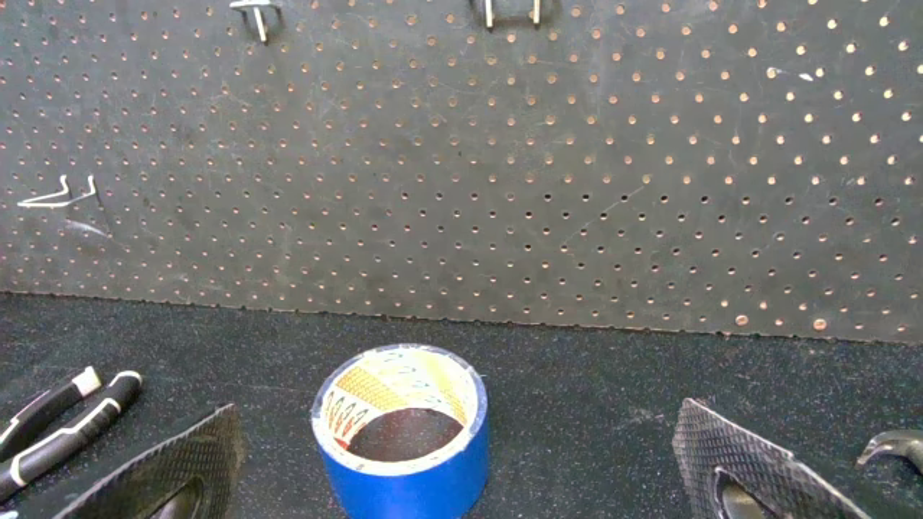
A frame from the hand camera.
Are the gripper fingertips closer than 0.1 metres to the tape roll seen at [401, 397]? Yes or no?

No.

